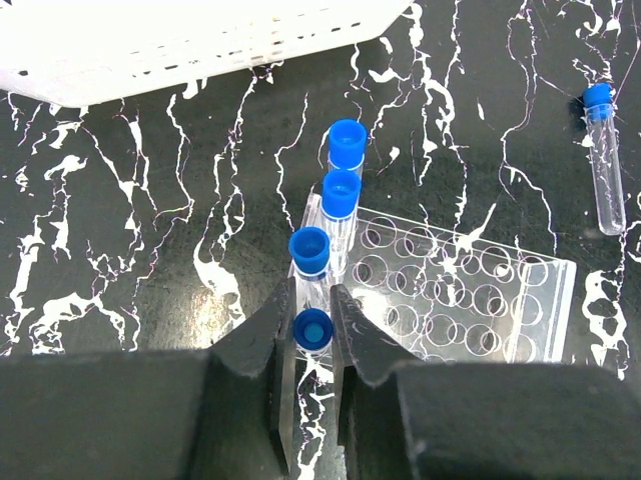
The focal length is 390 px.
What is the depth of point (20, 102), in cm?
21.5
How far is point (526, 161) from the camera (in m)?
0.228
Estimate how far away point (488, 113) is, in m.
0.231
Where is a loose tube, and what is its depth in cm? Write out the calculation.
Pixel: (606, 160)
Edges: (596, 84), (612, 235)
Apparent size = √((612 − 596)² + (235 − 84)²) = 152 px
Real size ≈ 8.9 cm
Depth = focal length × real size / apparent size = 390 × 8.9 / 152 = 22.8 cm
